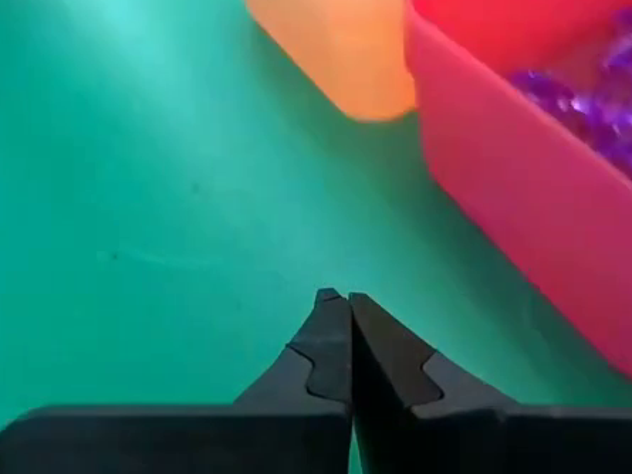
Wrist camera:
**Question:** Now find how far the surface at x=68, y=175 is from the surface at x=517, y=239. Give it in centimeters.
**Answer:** ~18.1 cm

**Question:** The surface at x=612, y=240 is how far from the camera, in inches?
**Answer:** ~3.8 in

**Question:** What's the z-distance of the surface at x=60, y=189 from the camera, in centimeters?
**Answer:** ~19.4 cm

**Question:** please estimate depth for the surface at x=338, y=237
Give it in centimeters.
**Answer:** ~16.6 cm

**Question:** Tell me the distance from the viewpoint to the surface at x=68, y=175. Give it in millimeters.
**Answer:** ~198 mm

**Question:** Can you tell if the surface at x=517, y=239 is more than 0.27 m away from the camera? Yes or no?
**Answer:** No

